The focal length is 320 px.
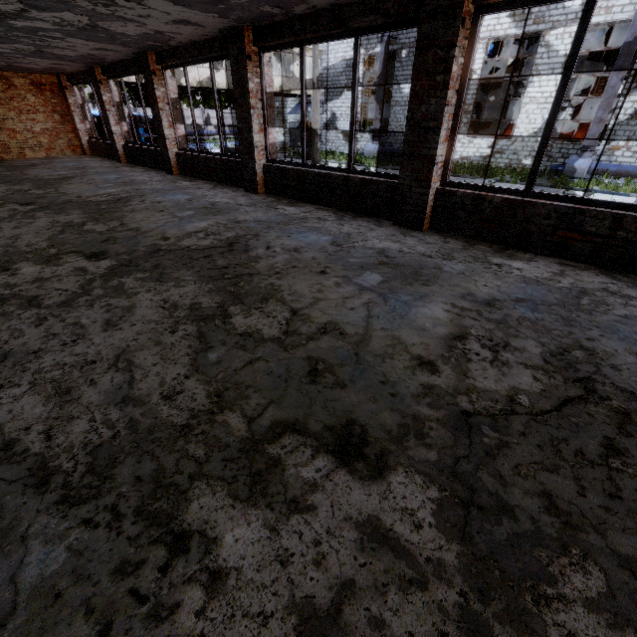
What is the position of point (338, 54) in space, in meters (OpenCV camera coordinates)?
(1.61, -20.90, 25.19)

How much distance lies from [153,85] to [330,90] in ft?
72.9

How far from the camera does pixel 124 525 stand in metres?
1.53

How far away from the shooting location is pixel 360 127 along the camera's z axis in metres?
26.6

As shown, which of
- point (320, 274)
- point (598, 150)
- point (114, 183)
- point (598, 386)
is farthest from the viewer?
point (598, 150)

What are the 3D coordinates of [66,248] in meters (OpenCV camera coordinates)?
(-3.72, -1.04, 4.70)

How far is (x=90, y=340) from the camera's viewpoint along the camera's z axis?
277 centimetres

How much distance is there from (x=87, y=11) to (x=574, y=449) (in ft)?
29.8

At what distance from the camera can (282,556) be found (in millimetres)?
1419

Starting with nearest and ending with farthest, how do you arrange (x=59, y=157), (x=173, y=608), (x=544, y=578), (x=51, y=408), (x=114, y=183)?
(x=173, y=608) < (x=544, y=578) < (x=51, y=408) < (x=114, y=183) < (x=59, y=157)

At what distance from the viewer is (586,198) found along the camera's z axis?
4133 millimetres

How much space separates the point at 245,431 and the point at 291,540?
690 mm

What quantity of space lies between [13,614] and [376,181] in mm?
6393

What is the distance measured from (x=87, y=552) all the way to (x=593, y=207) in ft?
19.2

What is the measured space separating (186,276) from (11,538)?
2888mm

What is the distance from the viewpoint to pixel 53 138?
15102mm

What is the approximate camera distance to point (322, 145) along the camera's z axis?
2952 cm

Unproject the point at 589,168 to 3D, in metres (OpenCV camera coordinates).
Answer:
(14.57, -8.05, 17.11)

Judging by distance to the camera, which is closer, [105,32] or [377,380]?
[377,380]

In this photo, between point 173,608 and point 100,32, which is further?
point 100,32

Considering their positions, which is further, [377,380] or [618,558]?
[377,380]

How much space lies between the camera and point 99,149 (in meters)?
14.9

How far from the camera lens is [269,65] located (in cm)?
704
